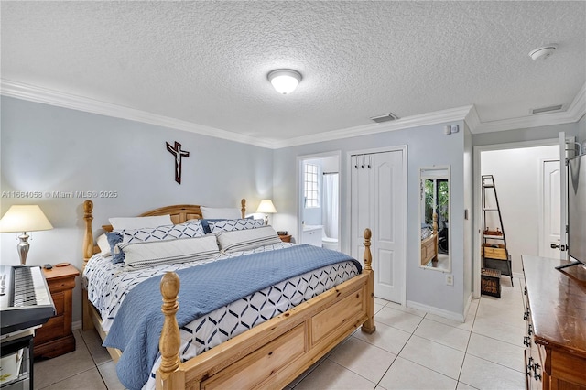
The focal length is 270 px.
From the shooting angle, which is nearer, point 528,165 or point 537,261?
point 537,261

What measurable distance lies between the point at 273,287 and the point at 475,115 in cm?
308

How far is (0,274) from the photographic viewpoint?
195 cm

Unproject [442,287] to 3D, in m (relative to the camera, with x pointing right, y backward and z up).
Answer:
(1.76, -3.11, -1.08)

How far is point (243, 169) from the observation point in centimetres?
436

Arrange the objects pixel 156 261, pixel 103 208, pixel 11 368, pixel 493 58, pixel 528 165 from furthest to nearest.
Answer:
pixel 528 165, pixel 103 208, pixel 156 261, pixel 493 58, pixel 11 368

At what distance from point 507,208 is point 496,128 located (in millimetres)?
1832

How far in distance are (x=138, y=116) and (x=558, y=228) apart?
242 inches

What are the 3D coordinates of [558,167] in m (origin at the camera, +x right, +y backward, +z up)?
(4.06, -4.06, 0.41)

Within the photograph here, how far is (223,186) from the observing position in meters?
4.09

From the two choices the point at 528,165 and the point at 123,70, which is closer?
the point at 123,70

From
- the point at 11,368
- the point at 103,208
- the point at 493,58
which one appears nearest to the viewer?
the point at 11,368

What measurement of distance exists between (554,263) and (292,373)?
2.20 meters

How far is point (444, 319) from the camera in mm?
3016

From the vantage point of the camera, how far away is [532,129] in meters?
3.24

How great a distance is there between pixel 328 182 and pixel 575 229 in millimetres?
4342

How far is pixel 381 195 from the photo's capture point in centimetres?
363

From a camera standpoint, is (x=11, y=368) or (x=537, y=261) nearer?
(x=11, y=368)

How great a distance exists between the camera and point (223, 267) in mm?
2123

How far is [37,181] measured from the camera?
2.52 metres

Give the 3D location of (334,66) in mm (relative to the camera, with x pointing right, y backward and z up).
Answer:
(323, -2055, 997)

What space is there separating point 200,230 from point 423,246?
268cm

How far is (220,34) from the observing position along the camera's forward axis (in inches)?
65.2
